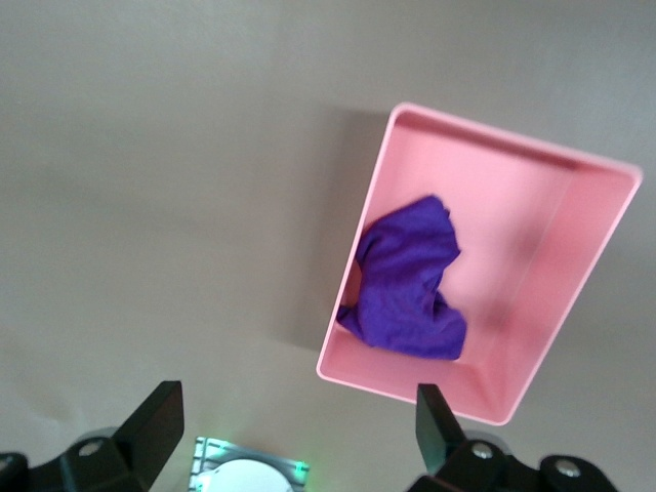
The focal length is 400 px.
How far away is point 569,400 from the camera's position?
574 mm

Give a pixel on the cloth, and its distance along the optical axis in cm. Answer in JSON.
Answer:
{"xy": [409, 282], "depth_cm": 47.6}

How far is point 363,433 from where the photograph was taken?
0.631 meters

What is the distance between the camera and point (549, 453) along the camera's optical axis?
24.01 inches

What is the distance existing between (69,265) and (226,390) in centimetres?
29.8

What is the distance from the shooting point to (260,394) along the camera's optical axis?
2.041 feet

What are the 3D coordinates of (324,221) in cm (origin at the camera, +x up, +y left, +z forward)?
(3.3, 0.8, 51.5)

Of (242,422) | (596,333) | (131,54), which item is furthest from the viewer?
(242,422)

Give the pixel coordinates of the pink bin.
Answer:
[573,163]

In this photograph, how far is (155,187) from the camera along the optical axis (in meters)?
0.518

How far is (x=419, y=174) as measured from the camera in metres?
0.484

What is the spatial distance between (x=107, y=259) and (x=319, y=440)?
43.0 cm

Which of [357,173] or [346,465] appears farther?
[346,465]

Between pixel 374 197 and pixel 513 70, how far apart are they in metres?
0.208

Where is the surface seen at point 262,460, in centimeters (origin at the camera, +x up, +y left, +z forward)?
(-36.3, 11.5, 67.2)

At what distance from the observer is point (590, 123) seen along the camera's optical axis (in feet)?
1.463

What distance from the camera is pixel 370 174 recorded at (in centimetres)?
48.9

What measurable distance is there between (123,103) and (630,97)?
0.589 m

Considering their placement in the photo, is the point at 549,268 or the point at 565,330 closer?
the point at 549,268
